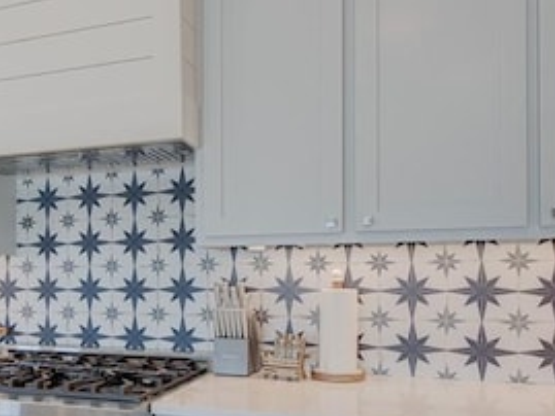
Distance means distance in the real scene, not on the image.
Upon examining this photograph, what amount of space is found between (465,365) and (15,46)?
5.98 ft

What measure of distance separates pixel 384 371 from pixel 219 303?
60cm

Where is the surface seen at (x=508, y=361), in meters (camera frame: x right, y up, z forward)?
(0.72, -0.50, 1.99)

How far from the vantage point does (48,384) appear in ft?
5.59

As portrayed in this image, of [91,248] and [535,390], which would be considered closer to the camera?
[535,390]

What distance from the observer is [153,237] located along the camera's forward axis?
2.31 m

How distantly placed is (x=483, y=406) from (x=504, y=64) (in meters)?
0.93

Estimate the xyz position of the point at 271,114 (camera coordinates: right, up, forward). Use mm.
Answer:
(-34, 284, 1942)

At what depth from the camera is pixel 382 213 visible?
6.01ft

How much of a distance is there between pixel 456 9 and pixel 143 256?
1.34m

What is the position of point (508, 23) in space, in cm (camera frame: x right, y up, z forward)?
(61, 49, 181)

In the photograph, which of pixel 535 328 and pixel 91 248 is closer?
pixel 535 328

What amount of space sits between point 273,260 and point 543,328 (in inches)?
34.9

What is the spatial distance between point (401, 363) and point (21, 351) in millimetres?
1464

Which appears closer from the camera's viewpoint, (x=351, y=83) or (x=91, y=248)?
(x=351, y=83)

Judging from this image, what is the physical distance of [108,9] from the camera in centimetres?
192

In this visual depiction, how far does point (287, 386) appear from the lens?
1827mm

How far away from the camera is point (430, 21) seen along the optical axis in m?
1.86

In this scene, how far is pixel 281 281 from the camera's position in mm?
2194

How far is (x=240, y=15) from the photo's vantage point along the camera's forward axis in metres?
1.99

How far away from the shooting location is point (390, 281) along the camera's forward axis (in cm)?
211
